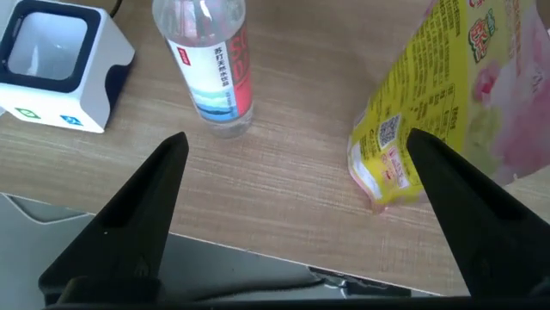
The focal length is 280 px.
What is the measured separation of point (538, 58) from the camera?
10.9 centimetres

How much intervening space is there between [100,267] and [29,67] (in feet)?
0.965

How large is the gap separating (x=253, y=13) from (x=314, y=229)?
0.913 feet

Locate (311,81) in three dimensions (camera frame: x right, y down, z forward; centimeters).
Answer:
(4.4, -8.9, 33.8)

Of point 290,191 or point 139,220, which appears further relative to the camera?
point 290,191

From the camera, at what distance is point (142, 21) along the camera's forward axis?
13.70 inches

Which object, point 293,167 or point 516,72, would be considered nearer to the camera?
point 516,72

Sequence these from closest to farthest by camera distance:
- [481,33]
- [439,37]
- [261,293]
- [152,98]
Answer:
[481,33] < [439,37] < [152,98] < [261,293]

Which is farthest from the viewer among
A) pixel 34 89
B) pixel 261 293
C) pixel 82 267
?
pixel 261 293

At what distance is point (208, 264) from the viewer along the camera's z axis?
38.23 inches

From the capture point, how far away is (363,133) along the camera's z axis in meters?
0.266

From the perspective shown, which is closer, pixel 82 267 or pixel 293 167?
pixel 82 267

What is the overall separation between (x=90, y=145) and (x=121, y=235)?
0.276 meters

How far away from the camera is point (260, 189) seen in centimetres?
29.3

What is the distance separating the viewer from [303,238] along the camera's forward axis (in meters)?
0.280

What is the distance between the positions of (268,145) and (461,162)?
0.229 m

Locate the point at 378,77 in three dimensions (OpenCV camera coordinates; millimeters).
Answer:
(128, -97, 345)

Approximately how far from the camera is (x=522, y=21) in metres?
0.123

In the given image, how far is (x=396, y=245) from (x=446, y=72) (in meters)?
0.177

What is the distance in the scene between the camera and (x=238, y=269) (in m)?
0.972

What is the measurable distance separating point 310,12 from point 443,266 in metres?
0.333

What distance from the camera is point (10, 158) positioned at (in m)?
0.289

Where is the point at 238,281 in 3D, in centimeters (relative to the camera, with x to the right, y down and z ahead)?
(-12.6, 43.1, 96.3)
